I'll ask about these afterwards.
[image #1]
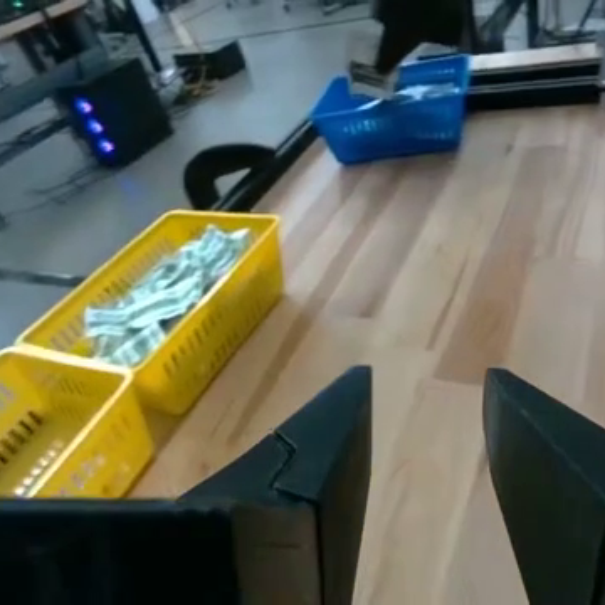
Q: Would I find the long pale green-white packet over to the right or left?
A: Left.
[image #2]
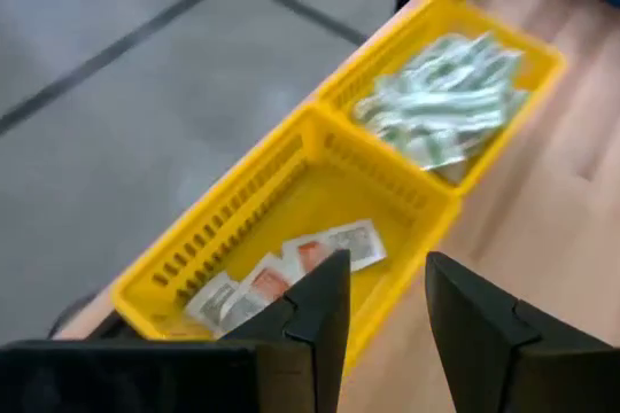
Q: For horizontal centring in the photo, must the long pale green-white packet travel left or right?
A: Left.
